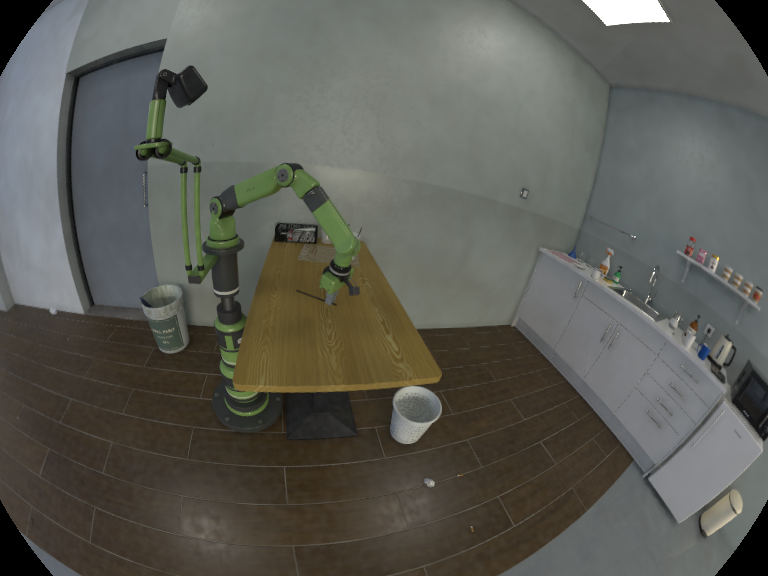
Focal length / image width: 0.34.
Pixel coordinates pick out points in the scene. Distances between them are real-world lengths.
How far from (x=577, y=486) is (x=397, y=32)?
9.931ft

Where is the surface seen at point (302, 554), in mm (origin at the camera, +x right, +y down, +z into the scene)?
(-328, 1073, 637)

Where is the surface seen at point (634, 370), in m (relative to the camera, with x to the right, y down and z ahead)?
(1.838, 0.605, 1.249)

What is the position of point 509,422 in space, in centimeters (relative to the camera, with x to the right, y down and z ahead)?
(83.4, 89.4, 146.4)

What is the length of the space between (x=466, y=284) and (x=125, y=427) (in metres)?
2.671

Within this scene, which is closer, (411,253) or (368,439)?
(368,439)

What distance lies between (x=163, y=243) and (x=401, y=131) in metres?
1.762

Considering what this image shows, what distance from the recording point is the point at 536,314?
7.537 ft

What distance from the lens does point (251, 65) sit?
1013 mm

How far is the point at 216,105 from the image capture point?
1.073 m

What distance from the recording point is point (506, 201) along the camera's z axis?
1.906 meters

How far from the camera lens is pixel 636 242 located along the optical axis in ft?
5.387

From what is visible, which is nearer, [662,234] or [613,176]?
[662,234]

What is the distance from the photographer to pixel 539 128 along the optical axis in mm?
1644

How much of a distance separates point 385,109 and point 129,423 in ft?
7.845

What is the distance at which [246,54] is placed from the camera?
3.160 ft

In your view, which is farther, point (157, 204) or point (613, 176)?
point (613, 176)

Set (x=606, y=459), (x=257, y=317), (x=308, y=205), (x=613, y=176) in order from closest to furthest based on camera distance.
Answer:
(x=308, y=205) < (x=257, y=317) < (x=606, y=459) < (x=613, y=176)

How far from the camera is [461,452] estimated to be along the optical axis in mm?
1243

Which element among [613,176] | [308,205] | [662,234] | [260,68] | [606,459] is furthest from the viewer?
[613,176]

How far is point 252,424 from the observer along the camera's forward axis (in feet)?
3.674

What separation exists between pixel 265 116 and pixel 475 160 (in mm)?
1432

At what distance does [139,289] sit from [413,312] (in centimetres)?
240.4
